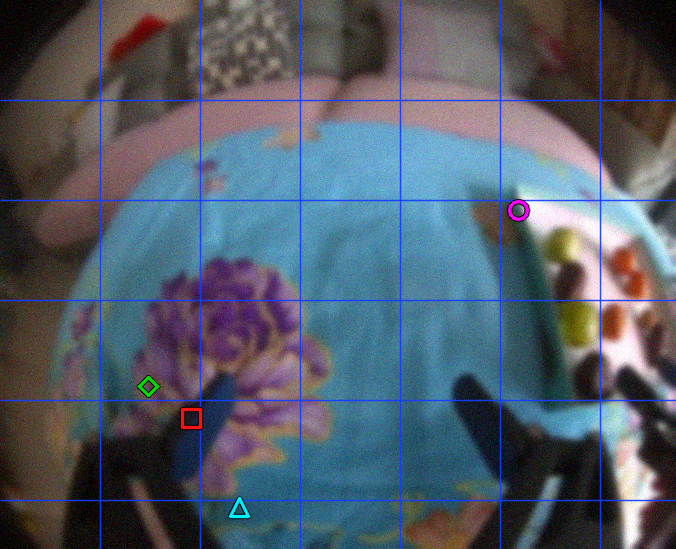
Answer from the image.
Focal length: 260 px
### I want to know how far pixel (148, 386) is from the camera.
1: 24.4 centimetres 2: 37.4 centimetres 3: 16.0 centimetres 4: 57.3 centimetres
3

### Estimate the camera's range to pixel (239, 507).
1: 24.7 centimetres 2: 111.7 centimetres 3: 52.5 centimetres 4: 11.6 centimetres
4

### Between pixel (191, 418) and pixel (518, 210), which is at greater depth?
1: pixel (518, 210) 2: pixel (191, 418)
1

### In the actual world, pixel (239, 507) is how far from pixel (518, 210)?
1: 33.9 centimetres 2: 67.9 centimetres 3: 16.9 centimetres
1

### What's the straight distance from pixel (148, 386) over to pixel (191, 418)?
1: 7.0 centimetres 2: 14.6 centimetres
2

